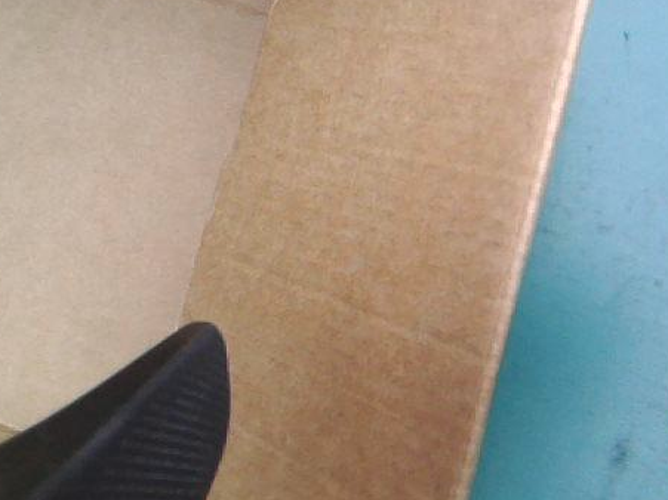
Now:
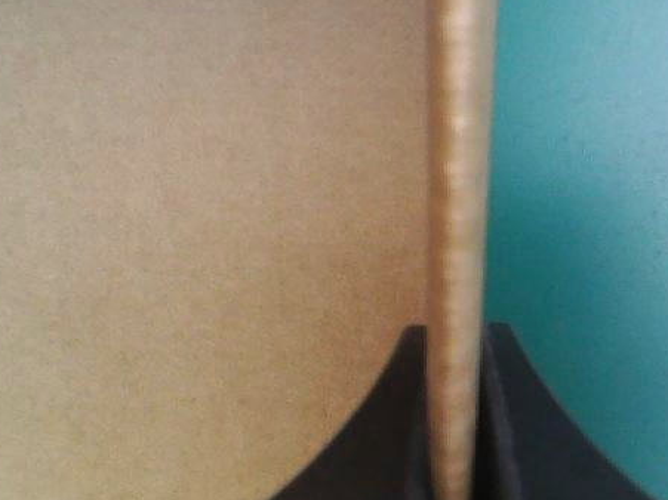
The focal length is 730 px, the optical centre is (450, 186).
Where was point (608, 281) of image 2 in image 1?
hidden
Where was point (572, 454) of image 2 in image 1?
on the gripper
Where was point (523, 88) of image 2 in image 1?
out of view
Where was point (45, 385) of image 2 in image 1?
out of view
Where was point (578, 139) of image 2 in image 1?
hidden
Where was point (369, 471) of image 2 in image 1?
on the gripper
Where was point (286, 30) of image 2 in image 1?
out of view
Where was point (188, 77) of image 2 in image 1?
out of view
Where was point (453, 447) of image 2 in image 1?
moved
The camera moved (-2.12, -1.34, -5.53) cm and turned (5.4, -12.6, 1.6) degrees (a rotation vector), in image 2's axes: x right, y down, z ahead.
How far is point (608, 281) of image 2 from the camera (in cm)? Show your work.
In image 1: hidden, so can't triangulate
Estimated depth ≈ 31.6 cm
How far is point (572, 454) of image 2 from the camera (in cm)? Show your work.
In image 1: it moves with the camera, so can't triangulate
Estimated depth ≈ 8.2 cm
